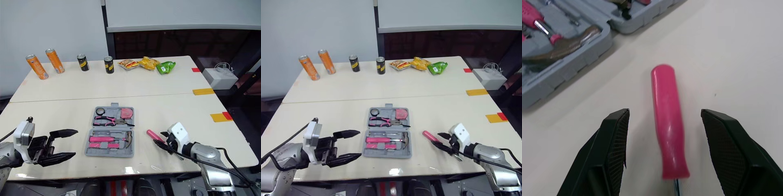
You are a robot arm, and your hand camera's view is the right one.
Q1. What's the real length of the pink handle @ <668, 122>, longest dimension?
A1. approx. 8.7 cm

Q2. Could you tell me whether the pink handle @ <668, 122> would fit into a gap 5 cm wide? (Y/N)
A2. Y

